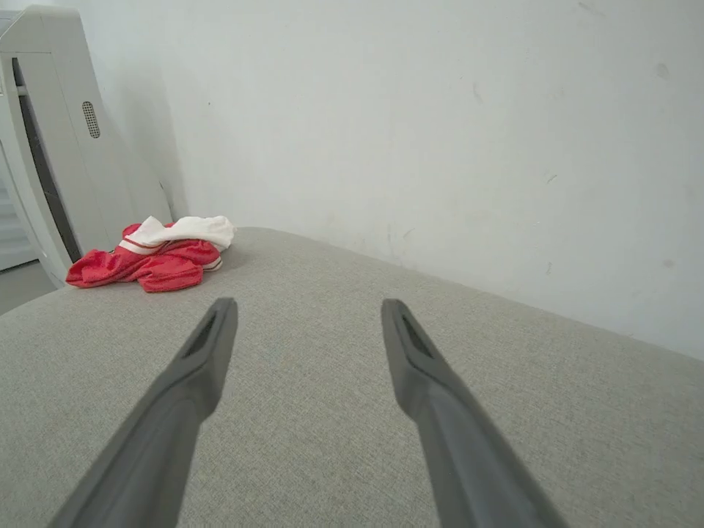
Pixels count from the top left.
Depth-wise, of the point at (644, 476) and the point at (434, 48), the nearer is the point at (644, 476).
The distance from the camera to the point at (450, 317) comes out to 39.1 centimeters.
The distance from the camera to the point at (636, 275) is 50.5 centimeters.
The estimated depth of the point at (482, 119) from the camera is 55.8 centimeters.
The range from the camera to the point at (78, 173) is 87.0 centimeters.
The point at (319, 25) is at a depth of 66.1 centimeters.
